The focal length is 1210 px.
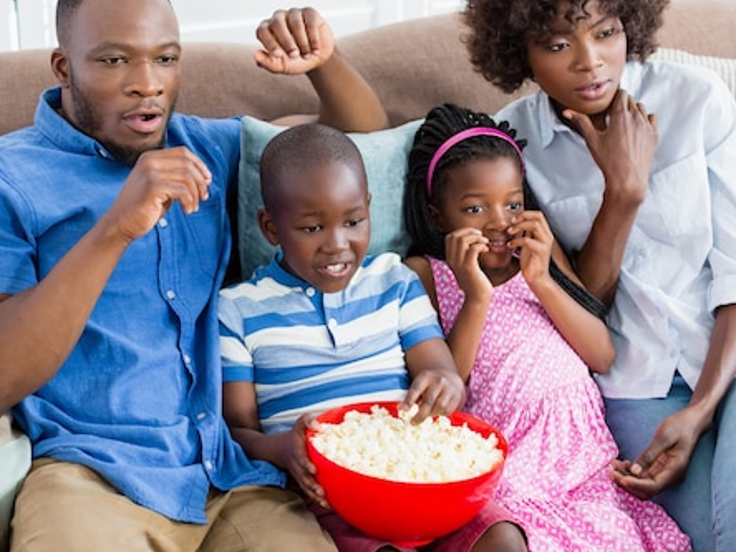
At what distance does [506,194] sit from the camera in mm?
1879

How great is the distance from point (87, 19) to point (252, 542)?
74 cm

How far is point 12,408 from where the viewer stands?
166 cm

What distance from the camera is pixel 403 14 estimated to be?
293 centimetres

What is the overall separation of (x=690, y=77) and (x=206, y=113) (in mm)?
824

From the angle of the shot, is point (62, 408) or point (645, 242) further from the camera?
point (645, 242)

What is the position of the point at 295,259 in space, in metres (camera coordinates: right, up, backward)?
(-0.10, 0.02, -1.78)

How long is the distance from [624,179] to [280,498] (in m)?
0.71

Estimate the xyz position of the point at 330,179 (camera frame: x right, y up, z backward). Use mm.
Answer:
(-53, 138, -1746)

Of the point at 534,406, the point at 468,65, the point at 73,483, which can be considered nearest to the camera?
the point at 73,483

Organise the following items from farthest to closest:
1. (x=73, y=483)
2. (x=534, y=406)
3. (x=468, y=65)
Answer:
(x=468, y=65) > (x=534, y=406) > (x=73, y=483)

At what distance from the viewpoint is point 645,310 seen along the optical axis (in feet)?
6.34

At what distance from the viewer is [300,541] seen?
5.21 feet

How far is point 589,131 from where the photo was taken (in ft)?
6.24

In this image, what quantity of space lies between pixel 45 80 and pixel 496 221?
0.78 metres

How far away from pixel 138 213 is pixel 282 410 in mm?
413

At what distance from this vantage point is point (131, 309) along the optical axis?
5.61 feet

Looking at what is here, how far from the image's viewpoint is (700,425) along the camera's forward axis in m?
1.81

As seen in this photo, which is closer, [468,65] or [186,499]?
[186,499]

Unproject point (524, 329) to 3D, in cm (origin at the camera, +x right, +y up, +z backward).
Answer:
(24, -8, -189)

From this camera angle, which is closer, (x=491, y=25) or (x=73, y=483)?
(x=73, y=483)

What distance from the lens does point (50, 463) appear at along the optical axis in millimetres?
1607

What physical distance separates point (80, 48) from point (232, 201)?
0.40 m
